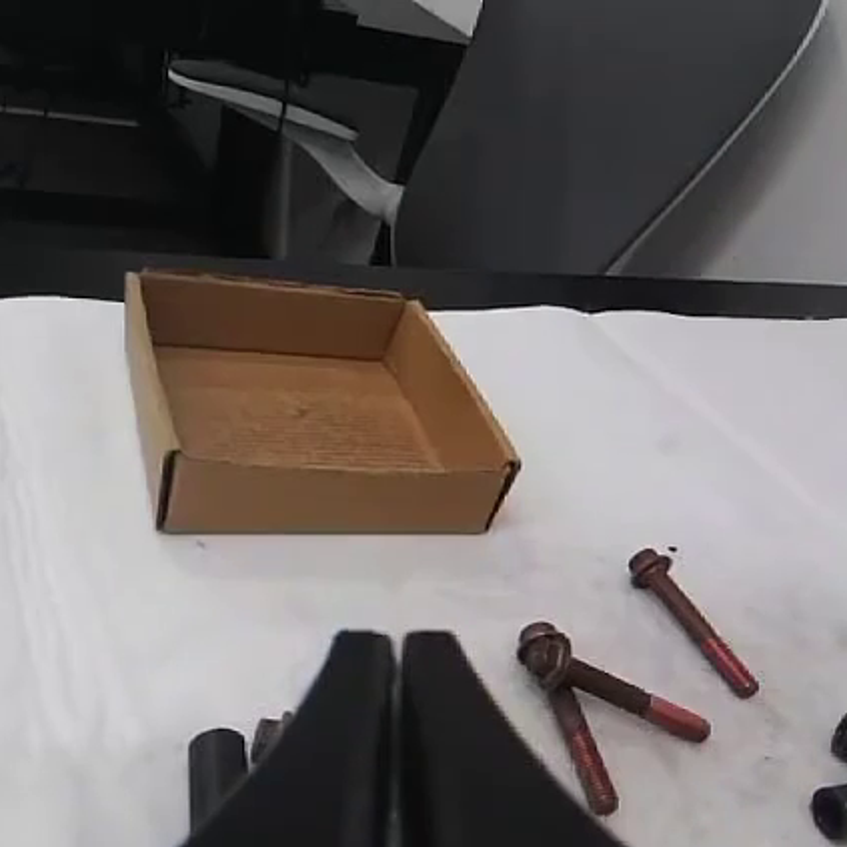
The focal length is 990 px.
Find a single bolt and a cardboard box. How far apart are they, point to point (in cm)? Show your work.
Single bolt: at (695, 623), depth ≈ 42.0 cm
Cardboard box: at (329, 493), depth ≈ 40.4 cm
Gap in the image plane ≈ 16.4 cm
Depth gap = 42.0 - 40.4 = 1.6 cm
Total distance = sqrt(gap in the image plane^2 + depth gap^2) = sqrt(16.4^2 + 1.6^2) = 16.5 cm
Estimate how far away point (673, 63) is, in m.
0.997
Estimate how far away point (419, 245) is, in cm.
131.9
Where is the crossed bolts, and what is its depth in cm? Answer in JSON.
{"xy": [589, 689], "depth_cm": 36.4}
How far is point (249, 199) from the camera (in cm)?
232.1
